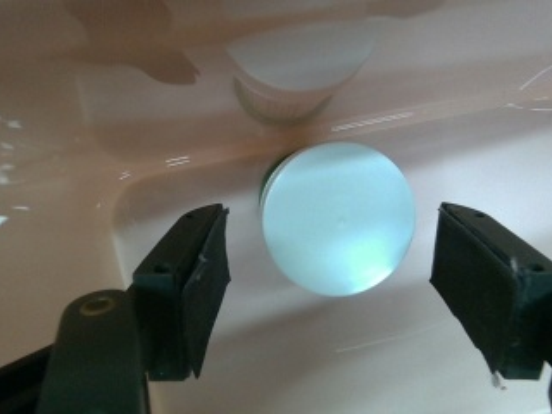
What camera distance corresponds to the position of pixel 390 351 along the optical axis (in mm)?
159

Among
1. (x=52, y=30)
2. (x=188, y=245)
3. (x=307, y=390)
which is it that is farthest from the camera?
(x=307, y=390)

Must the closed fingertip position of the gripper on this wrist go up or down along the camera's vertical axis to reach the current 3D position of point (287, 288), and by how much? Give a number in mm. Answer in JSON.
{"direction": "down", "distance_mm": 26}

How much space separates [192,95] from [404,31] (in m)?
0.09

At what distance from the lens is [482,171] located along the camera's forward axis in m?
0.15

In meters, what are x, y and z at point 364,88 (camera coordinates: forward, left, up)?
(0.145, -0.035, 0.046)

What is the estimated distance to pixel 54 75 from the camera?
0.14 metres

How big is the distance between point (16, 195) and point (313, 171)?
11.5 centimetres

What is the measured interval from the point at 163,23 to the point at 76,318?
0.11 m

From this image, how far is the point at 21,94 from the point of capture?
13.8 centimetres

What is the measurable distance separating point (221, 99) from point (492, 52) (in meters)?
0.11

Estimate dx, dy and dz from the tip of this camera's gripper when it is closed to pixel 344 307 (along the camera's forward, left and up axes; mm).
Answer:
(43, -13, -35)

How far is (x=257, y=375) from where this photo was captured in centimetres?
15.5

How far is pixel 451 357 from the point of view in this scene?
16.2cm

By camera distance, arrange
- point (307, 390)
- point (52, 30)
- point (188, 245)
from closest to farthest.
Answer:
point (188, 245)
point (52, 30)
point (307, 390)

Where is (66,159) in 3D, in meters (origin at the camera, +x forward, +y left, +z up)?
(0.141, 0.077, 0.017)

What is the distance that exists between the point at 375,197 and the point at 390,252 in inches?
0.59

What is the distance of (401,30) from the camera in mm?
143

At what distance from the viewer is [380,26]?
142 mm

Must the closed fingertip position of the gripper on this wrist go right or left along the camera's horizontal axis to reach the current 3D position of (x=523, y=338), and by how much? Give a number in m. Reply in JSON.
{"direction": "right", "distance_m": 0.029}

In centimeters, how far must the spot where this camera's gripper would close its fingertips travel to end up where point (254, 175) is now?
4.6

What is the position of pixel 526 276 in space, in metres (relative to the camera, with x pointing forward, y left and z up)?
(0.063, -0.044, -0.012)

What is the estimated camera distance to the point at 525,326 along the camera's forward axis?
0.06 metres

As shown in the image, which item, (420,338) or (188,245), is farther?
(420,338)

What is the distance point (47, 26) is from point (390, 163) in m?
0.13

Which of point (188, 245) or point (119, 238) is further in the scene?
point (119, 238)
